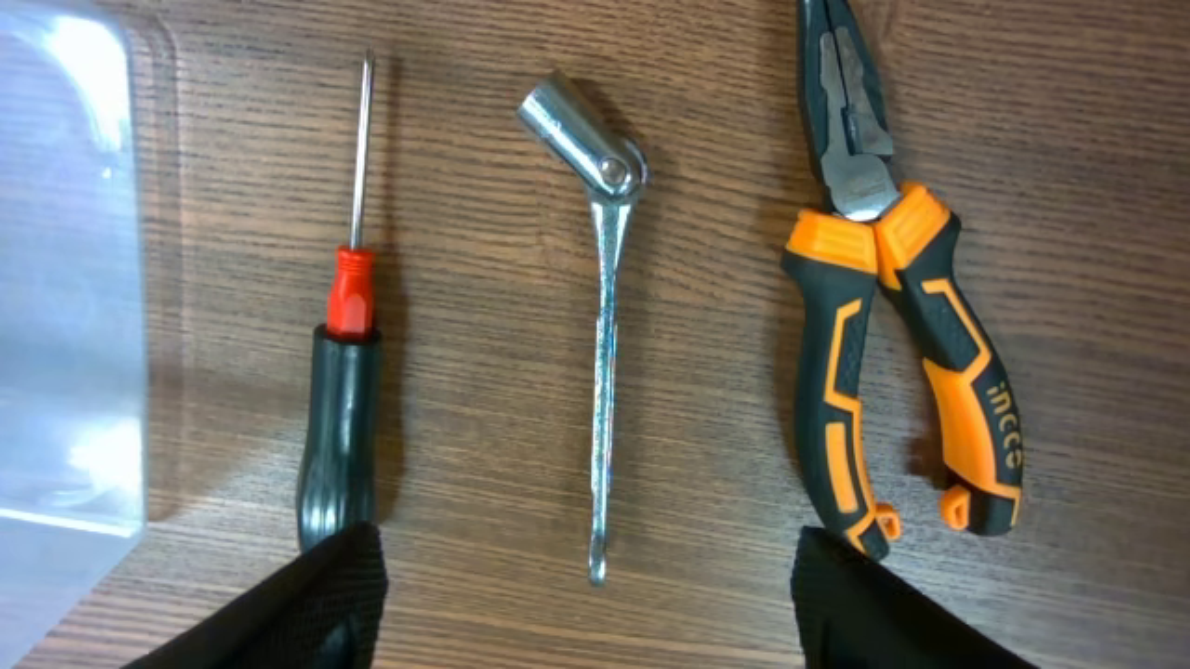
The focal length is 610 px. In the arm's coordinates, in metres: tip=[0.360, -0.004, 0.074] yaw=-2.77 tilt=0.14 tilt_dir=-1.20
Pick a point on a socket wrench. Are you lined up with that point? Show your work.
Socket wrench: pixel (603, 318)
Spot straight below the gripper: (590, 375)
Offset right in the image ≈ 0.003 m
Offset up in the image ≈ 0.017 m
Image right, in the arm's axes = (cos(yaw), sin(yaw)) = (cos(-2.77), sin(-2.77)) = (-0.932, -0.363)
Image up, in the arm's axes = (-sin(yaw), cos(yaw)) = (0.363, -0.932)
Move = offset right · image right + offset up · image up = 0.003 · (-0.932, -0.363) + 0.017 · (0.363, -0.932) = (0.003, -0.017) m
New position = tip + move = (0.360, -0.004) + (0.003, -0.017) = (0.363, -0.021) m
Distance to move = √(0.003² + (-0.017)²) = 0.017 m
Lined up (within 0.02 m)? 0.017 < 0.02, so yes
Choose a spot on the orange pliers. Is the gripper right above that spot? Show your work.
Orange pliers: pixel (954, 339)
Spot straight below the gripper: (590, 375)
Offset right in the image ≈ 0.092 m
Offset up in the image ≈ 0.016 m
Image right, in the arm's axes = (cos(yaw), sin(yaw)) = (cos(-2.77), sin(-2.77)) = (-0.932, -0.363)
Image up, in the arm's axes = (-sin(yaw), cos(yaw)) = (0.363, -0.932)
Move = offset right · image right + offset up · image up = 0.092 · (-0.932, -0.363) + 0.016 · (0.363, -0.932) = (-0.080, -0.048) m
New position = tip + move = (0.360, -0.004) + (-0.080, -0.048) = (0.280, -0.052) m
Distance to move = √((-0.080)² + (-0.048)²) = 0.093 m
Lined up (within 0.02 m)? 0.093 ≥ 0.02, so no
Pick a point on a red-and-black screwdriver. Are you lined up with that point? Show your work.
Red-and-black screwdriver: pixel (343, 402)
Spot straight below the gripper: (590, 375)
Offset right in the image ≈ -0.068 m
Offset up in the image ≈ -0.006 m
Image right, in the arm's axes = (cos(yaw), sin(yaw)) = (cos(-2.77), sin(-2.77)) = (-0.932, -0.363)
Image up, in the arm's axes = (-sin(yaw), cos(yaw)) = (0.363, -0.932)
Move = offset right · image right + offset up · image up = -0.068 · (-0.932, -0.363) + (-0.006) · (0.363, -0.932) = (0.061, 0.030) m
New position = tip + move = (0.360, -0.004) + (0.061, 0.030) = (0.421, 0.026) m
Distance to move = √(0.061² + 0.030²) = 0.068 m
Lined up (within 0.02 m)? 0.068 ≥ 0.02, so no
